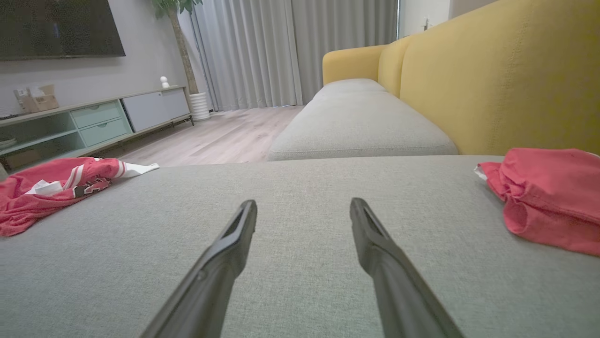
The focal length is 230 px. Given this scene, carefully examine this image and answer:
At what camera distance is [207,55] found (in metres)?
3.62

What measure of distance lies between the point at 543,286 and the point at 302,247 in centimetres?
21.1

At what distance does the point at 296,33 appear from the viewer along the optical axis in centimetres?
327.3

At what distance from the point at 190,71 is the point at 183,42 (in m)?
0.35

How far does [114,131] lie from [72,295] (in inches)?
92.22

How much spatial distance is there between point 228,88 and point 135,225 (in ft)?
13.01

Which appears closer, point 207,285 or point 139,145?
point 207,285

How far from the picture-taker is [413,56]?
3.874 ft

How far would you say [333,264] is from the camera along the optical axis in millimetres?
224

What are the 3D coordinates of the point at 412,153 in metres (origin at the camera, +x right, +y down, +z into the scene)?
(0.300, -0.092, 0.619)

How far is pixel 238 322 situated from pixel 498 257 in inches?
9.54

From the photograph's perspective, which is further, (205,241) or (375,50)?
(375,50)

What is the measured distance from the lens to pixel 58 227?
1.128 feet

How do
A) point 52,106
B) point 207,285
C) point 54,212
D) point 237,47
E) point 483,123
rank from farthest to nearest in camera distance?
point 237,47 > point 52,106 > point 483,123 > point 54,212 > point 207,285

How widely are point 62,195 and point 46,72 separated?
2.33 metres

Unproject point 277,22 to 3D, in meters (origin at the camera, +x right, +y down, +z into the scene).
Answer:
(-0.322, -2.336, 3.233)

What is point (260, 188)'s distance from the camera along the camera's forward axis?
0.37m

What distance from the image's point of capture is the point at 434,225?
10.10 inches

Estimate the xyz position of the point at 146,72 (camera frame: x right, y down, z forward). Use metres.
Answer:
(-1.838, -1.369, 2.693)

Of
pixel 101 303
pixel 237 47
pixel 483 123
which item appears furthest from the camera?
pixel 237 47

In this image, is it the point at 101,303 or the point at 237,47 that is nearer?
the point at 101,303

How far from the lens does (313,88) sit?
139.79 inches

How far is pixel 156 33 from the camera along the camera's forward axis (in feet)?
9.28
